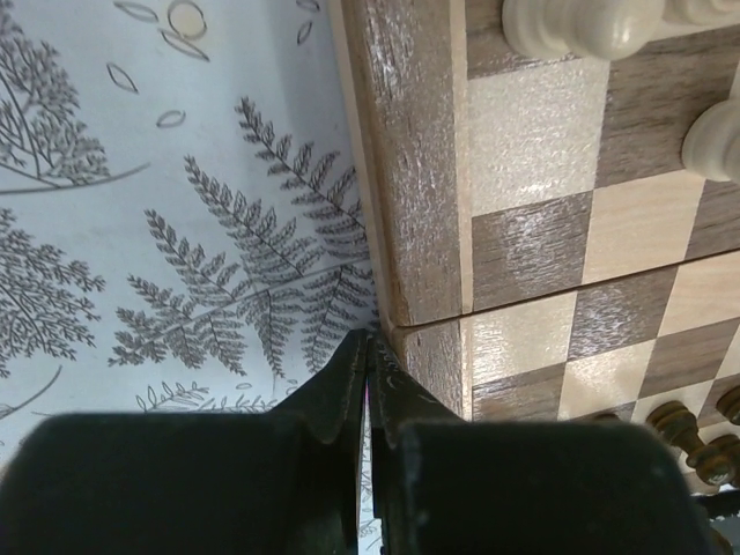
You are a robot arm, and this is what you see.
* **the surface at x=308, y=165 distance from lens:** 116 millimeters
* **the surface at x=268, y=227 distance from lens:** 124 millimeters
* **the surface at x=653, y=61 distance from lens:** 96 millimeters
